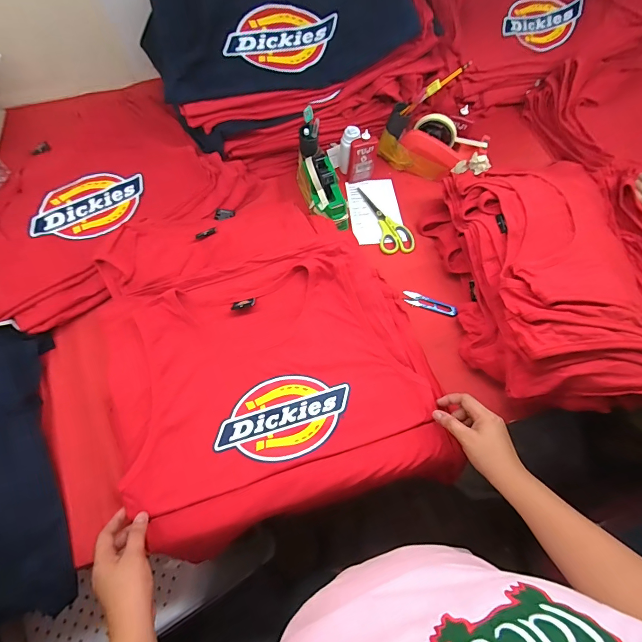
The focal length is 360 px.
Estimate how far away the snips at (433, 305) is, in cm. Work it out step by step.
Opposite edges: (403, 294), (457, 314)
Actual span ≈ 11.3 cm
Apparent span = √((457 - 403)² + (314 - 294)²) = 58 px
Distance from the camera = focal length · actual span / apparent span = 360 · 11.3 / 58 = 70.1 cm
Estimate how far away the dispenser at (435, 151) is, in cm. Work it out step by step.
Opposite edges: (382, 132), (490, 167)
Actual span ≈ 24.6 cm
Apparent span = √((490 - 382)² + (167 - 132)²) = 114 px
Distance from the camera = focal length · actual span / apparent span = 360 · 24.6 / 114 = 77.7 cm
